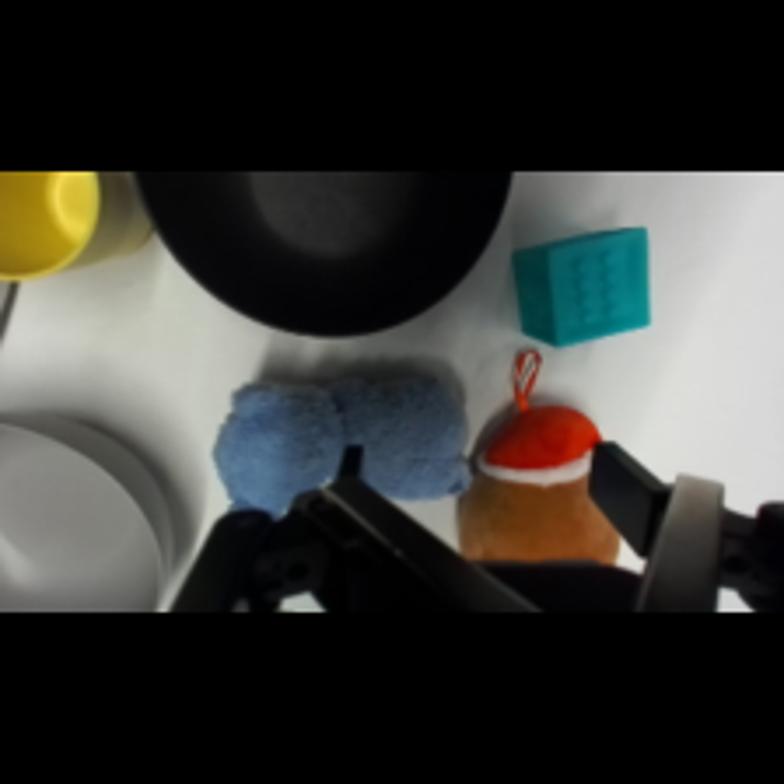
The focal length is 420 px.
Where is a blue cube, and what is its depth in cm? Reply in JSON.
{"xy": [582, 288], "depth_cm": 22.8}
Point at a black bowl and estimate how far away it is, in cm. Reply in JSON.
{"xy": [323, 253], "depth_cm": 25.6}
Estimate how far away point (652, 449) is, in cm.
31.4
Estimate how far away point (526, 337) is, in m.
0.283
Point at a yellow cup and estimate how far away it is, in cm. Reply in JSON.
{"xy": [50, 222], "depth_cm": 23.6}
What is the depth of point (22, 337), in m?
0.255
